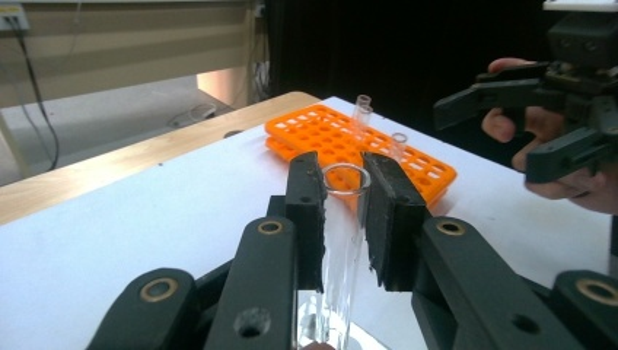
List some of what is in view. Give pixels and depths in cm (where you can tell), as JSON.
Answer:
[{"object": "clear glass test tube", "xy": [340, 234]}, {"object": "orange rack", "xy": [321, 134], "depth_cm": 43.9}]

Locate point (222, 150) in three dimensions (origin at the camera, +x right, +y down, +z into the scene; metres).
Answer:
(-0.128, -0.036, 0.467)

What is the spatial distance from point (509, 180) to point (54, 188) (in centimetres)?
63.4

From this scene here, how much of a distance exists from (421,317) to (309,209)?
0.038 meters

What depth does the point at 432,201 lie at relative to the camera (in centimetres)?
36.6

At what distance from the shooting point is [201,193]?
0.387 meters

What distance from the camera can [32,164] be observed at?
1334 millimetres

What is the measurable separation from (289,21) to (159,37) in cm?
61.4

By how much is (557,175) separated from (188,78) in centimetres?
261.4

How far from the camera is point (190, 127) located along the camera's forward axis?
55.2 centimetres

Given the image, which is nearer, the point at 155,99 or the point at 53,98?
the point at 53,98

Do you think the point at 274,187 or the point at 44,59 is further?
the point at 44,59

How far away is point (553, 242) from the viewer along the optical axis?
37.9 centimetres

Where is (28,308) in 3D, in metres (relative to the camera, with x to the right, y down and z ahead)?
(-0.224, 0.106, 0.251)

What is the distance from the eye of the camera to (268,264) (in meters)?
0.063

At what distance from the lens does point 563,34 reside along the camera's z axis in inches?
9.09

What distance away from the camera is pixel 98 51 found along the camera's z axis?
1.320 metres

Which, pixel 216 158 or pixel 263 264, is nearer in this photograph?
pixel 263 264
